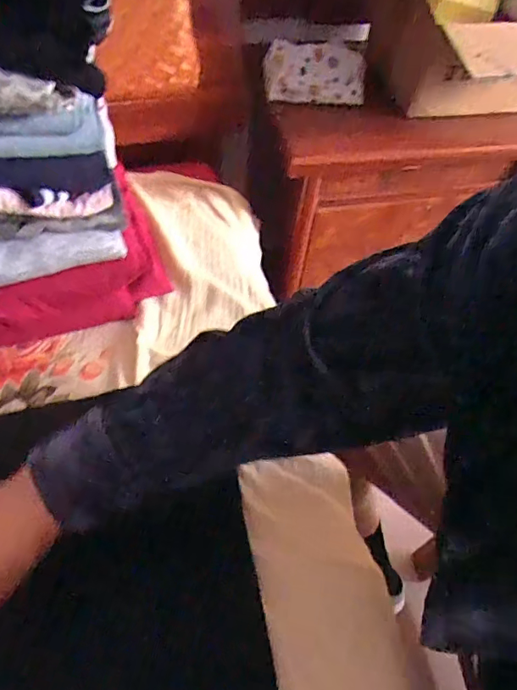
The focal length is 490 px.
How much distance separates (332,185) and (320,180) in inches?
0.74

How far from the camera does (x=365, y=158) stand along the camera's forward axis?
1.992 ft

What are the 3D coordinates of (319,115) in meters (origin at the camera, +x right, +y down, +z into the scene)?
(0.079, -0.302, 0.655)

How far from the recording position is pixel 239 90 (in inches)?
24.73

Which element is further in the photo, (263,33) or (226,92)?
(263,33)

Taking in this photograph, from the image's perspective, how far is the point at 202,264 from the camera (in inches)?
23.35

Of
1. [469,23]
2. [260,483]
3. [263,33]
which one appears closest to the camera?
[260,483]

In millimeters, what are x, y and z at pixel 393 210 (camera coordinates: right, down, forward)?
(192, -192, 712)

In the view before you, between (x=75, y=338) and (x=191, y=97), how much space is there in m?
0.346

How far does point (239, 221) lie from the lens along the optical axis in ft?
2.187

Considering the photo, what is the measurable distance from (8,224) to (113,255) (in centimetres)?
9.6

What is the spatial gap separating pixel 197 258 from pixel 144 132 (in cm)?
21.1

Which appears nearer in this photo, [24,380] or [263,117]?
[24,380]

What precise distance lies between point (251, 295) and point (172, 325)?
0.103 meters

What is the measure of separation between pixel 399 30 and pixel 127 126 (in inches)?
16.63

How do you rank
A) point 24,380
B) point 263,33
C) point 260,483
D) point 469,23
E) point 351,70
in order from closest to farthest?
point 260,483 → point 24,380 → point 469,23 → point 351,70 → point 263,33

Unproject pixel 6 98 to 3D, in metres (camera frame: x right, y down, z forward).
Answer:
(-0.182, -0.177, 0.352)

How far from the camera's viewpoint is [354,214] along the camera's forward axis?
701mm

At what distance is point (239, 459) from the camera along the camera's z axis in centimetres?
39.7

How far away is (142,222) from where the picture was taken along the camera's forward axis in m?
0.581

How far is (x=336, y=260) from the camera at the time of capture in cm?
78.0

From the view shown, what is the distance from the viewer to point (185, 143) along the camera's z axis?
2.181 feet

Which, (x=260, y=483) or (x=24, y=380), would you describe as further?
(x=24, y=380)
